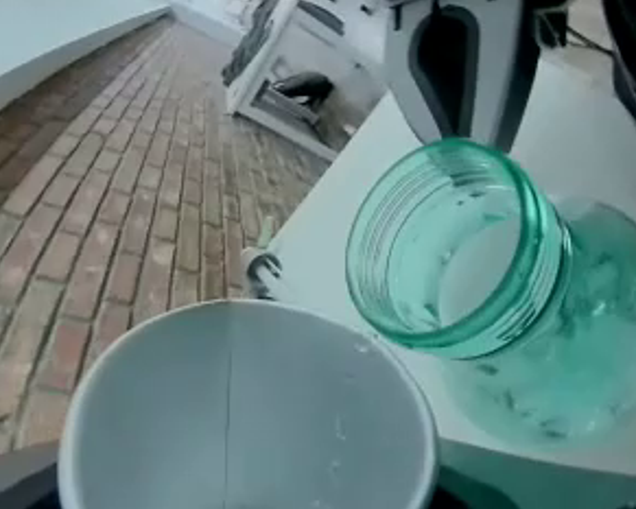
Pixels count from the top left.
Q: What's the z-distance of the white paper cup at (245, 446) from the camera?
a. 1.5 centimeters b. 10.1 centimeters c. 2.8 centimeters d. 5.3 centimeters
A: b. 10.1 centimeters
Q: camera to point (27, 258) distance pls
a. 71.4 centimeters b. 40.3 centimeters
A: b. 40.3 centimeters
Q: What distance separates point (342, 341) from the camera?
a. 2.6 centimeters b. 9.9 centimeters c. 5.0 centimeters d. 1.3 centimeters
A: b. 9.9 centimeters
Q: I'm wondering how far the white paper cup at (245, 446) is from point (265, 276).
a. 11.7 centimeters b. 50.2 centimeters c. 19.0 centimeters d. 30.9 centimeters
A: b. 50.2 centimeters
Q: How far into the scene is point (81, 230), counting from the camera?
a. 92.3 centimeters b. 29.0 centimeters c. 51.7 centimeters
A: c. 51.7 centimeters
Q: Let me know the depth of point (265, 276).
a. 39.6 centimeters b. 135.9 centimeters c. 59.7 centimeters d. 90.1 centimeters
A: c. 59.7 centimeters
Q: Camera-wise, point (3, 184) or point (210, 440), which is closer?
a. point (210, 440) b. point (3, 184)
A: a. point (210, 440)
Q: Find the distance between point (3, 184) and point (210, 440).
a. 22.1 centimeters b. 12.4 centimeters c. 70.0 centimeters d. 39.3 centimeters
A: c. 70.0 centimeters
